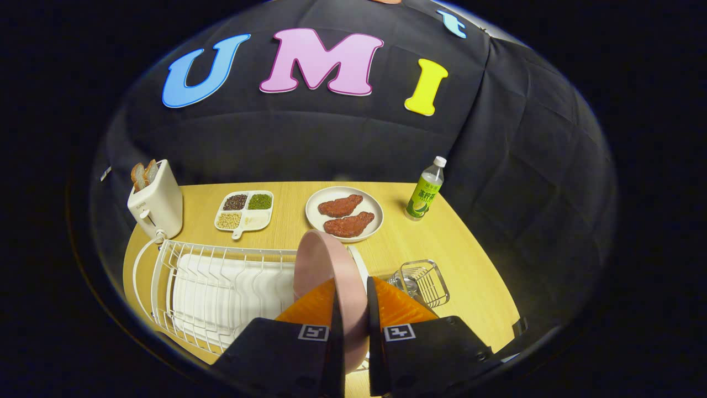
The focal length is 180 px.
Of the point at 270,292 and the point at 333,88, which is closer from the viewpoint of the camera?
the point at 270,292

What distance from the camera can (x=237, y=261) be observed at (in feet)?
0.94

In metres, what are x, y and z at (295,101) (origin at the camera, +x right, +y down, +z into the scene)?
(-0.183, -0.354, 0.423)

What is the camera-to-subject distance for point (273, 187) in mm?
511

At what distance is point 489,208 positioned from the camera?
747 millimetres

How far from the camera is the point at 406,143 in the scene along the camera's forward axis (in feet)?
2.20

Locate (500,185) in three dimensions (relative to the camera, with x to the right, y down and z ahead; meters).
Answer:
(0.690, -0.117, 0.674)

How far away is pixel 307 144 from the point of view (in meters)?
0.54

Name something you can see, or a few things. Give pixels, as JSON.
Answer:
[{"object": "round pink plate", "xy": [323, 265]}, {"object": "white wire dish rack", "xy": [221, 287]}, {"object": "small wire basket", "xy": [422, 282]}]

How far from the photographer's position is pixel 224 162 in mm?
466

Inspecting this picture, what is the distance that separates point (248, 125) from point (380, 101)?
0.43m

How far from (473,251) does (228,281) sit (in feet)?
2.00

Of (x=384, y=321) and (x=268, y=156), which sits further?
(x=268, y=156)

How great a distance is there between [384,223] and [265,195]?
341 mm

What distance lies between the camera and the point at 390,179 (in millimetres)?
775

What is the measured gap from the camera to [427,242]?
44.4 cm

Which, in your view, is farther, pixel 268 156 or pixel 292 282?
pixel 268 156

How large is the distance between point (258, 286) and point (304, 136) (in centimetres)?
49.1
